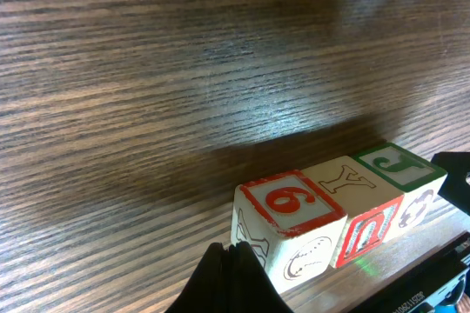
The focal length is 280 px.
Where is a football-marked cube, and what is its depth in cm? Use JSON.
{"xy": [289, 218], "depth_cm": 9.1}
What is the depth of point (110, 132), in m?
0.072
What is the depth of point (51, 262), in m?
0.084
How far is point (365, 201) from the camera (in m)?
0.103
